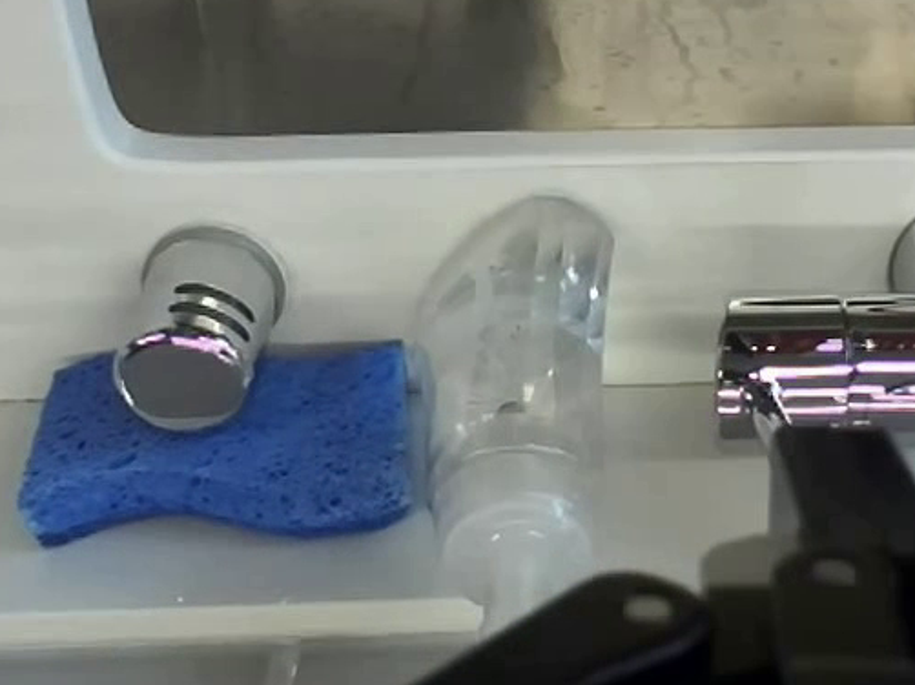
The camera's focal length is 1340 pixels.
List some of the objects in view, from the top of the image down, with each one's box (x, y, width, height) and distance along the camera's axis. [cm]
1. clear plastic bottle: [410, 197, 204, 432], 38.6 cm
2. blue sponge: [18, 342, 394, 205], 41.0 cm

